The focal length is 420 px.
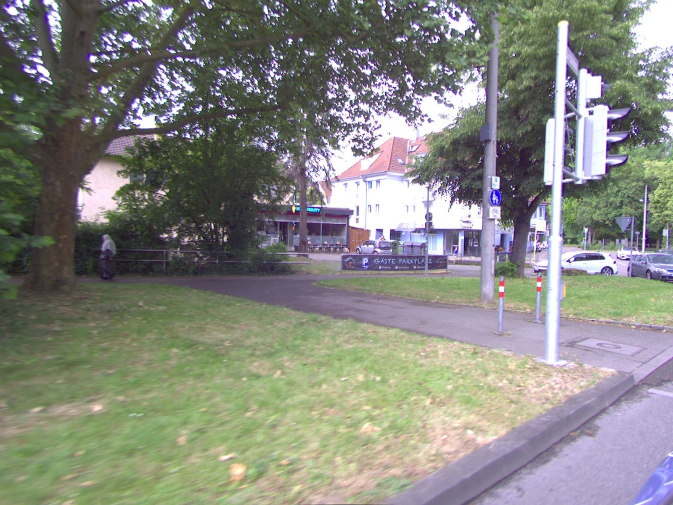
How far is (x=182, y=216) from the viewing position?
20094 mm

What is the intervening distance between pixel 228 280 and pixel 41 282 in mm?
6714

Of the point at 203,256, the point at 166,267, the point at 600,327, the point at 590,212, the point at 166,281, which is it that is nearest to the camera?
the point at 600,327

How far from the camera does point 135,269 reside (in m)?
17.6

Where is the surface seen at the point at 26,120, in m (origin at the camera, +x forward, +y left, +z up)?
(6.78, 4.95, 2.04)

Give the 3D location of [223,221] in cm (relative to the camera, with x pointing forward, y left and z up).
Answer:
(1912, 513, 134)

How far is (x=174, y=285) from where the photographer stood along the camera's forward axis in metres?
12.8

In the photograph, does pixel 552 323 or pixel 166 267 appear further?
pixel 166 267

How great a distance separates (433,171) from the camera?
2000 centimetres

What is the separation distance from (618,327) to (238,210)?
14898 mm

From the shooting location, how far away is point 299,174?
27.7 meters

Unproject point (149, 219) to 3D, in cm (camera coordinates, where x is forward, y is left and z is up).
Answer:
(1678, 741, 129)

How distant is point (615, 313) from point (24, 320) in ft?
35.1

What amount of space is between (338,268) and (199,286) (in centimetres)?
1132

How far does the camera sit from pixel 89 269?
1636 centimetres

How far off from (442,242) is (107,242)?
35.4 meters

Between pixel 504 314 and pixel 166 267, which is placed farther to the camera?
pixel 166 267

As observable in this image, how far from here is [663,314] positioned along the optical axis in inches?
339

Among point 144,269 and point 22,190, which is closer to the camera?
point 22,190

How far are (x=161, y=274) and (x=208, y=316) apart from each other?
1147 centimetres

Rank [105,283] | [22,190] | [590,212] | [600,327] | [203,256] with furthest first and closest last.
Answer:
[590,212], [203,256], [105,283], [22,190], [600,327]

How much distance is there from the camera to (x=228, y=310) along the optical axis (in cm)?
803

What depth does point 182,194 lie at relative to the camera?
20430mm
